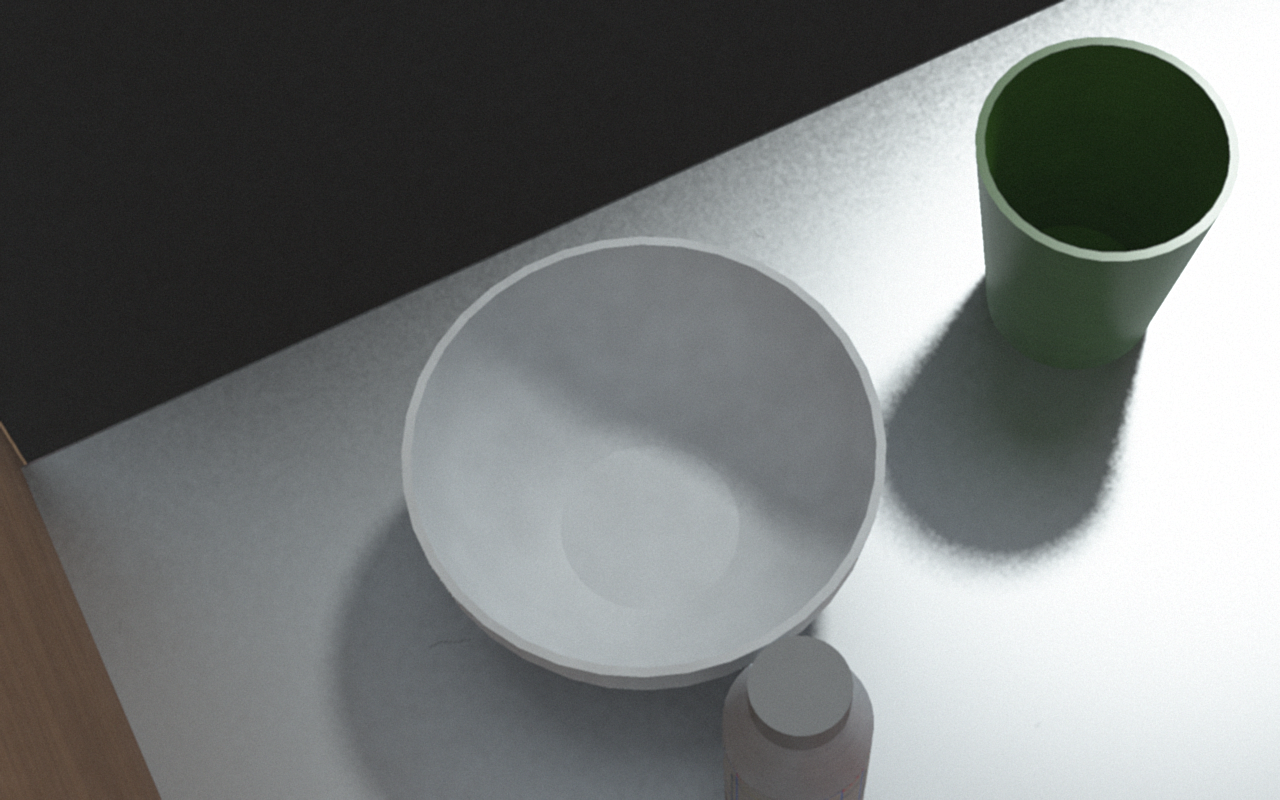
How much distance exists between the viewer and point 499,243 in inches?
47.89

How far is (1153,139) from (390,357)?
0.888 feet

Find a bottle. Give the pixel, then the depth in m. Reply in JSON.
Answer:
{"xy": [797, 726], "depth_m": 0.694}

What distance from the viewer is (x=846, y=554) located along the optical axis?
772 millimetres

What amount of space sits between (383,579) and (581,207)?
432mm

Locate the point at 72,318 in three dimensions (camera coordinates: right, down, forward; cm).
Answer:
(-25.2, -3.6, 109.7)

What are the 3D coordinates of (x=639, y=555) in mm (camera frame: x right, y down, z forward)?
(0, 52, 822)

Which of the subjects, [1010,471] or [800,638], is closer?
[800,638]

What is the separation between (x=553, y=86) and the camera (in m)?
1.12

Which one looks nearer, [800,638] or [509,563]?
[800,638]

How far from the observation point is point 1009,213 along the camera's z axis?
30.12 inches

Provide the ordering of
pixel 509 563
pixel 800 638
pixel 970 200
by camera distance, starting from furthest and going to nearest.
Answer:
pixel 970 200
pixel 509 563
pixel 800 638

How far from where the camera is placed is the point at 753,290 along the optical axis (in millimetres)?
807

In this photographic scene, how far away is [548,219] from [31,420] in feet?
0.88

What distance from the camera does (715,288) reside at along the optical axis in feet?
2.67

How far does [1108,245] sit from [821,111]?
0.12 metres

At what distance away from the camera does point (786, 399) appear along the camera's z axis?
0.82 metres

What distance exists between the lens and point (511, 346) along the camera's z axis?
818 millimetres
